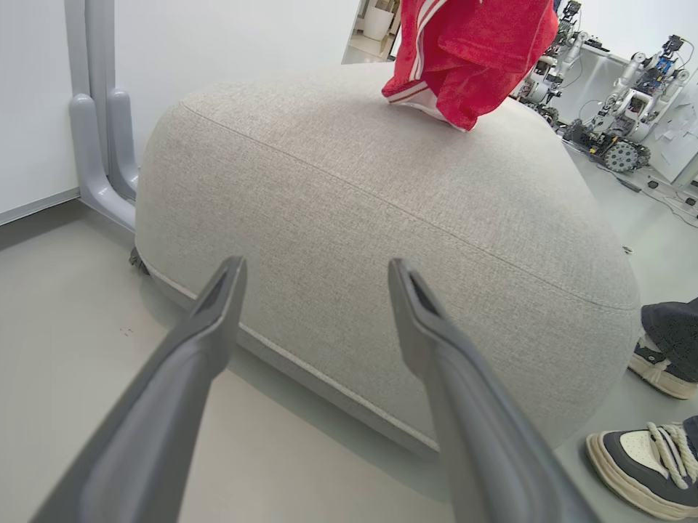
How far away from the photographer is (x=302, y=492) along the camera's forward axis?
0.412m

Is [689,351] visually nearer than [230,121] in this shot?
No

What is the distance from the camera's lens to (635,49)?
2911 mm

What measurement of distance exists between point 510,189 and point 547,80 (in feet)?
10.660

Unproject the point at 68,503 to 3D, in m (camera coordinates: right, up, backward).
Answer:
(-0.040, -0.036, -0.047)

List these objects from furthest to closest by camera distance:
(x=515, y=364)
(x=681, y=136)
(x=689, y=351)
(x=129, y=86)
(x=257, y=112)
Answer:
(x=681, y=136) > (x=689, y=351) > (x=129, y=86) > (x=257, y=112) > (x=515, y=364)

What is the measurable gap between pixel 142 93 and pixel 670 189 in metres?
3.507

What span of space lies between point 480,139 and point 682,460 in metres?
0.568

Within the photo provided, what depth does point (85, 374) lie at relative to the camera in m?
0.412

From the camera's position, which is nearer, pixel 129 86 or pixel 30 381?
pixel 30 381

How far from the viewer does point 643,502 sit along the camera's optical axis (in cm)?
55.6

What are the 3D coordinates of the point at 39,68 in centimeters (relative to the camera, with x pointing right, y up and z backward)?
(-41.6, 26.2, -41.3)

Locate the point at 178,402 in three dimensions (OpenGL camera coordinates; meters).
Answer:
(-0.031, -0.026, -0.063)

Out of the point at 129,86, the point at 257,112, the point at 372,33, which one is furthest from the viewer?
the point at 372,33

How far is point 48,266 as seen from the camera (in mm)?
504

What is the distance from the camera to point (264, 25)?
0.800m

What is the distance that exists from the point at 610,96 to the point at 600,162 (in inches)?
21.31

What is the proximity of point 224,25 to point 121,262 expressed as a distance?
0.525 m

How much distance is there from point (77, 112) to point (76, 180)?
121 millimetres

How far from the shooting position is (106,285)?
0.521m

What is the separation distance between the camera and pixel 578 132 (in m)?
2.984

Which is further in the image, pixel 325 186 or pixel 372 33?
pixel 372 33

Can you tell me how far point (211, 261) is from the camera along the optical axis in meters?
0.384
